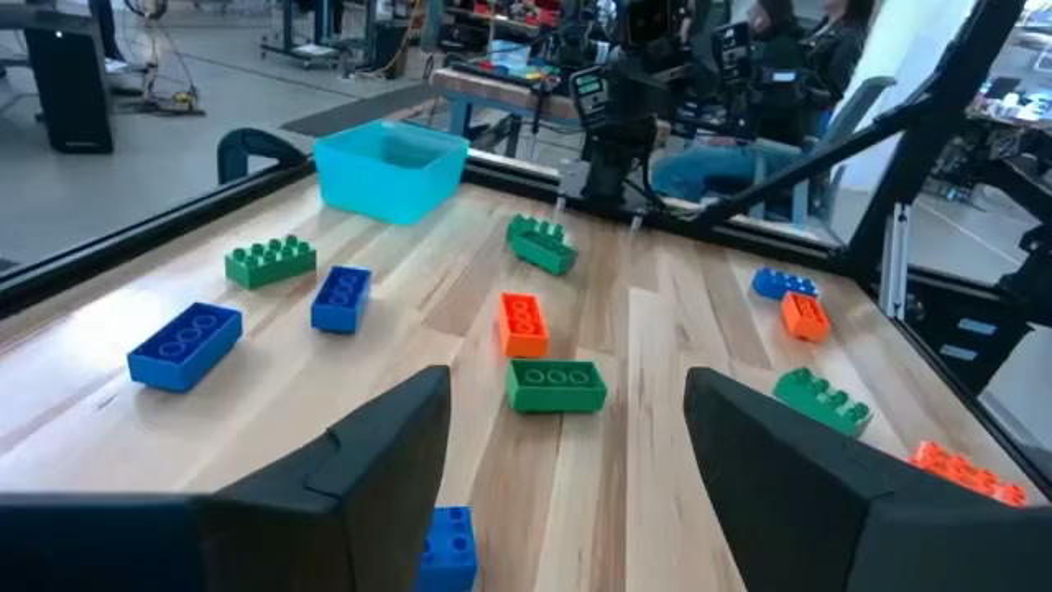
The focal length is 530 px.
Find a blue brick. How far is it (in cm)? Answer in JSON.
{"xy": [447, 559], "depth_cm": 23.6}
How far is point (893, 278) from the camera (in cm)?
65.2
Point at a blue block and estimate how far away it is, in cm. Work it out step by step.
Pixel: (176, 356)
Edge pixels: (145, 382), (235, 311)
Size in the image = √((235 - 145)² + (382 - 311)²) = 115 px
True size ≈ 6.7 cm
Depth = focal length · true size / size in the image = 530 · 6.7 / 115 = 30.9 cm
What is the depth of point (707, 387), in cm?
9.6
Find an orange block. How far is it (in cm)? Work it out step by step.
Pixel: (520, 321)
Edge pixels: (498, 325), (544, 325)
Size in the image = 544 - 498 = 46 px
True size ≈ 3.6 cm
Depth = focal length · true size / size in the image = 530 · 3.6 / 46 = 41.5 cm
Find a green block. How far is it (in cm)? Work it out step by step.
Pixel: (553, 385)
Edge pixels: (507, 385), (605, 385)
Size in the image = 605 - 507 = 98 px
True size ≈ 6.8 cm
Depth = focal length · true size / size in the image = 530 · 6.8 / 98 = 36.8 cm
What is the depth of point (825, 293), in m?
0.662
